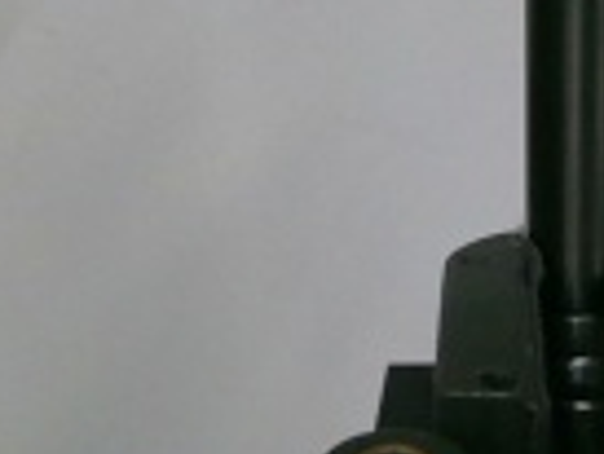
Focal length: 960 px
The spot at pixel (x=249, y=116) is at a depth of 23 cm.
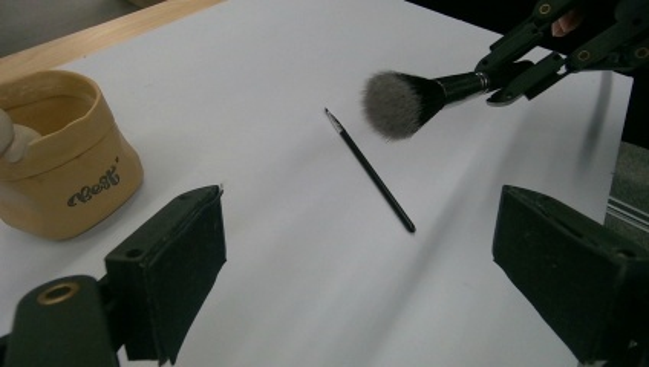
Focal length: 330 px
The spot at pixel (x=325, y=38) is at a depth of 41 cm.
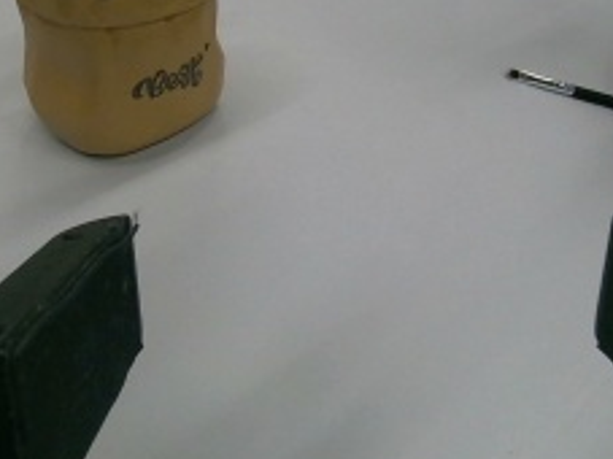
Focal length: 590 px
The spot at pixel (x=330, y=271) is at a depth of 22 cm.
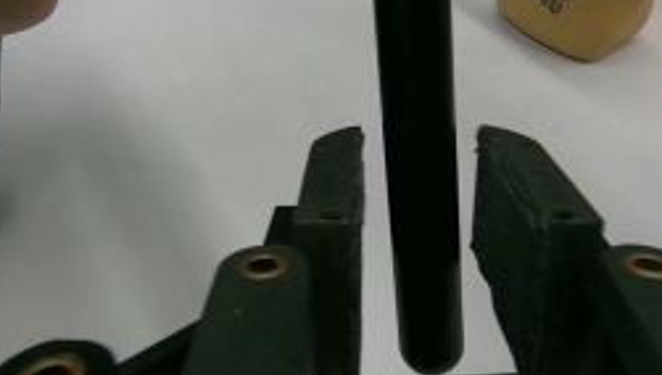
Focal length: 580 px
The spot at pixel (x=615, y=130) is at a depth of 26 cm.
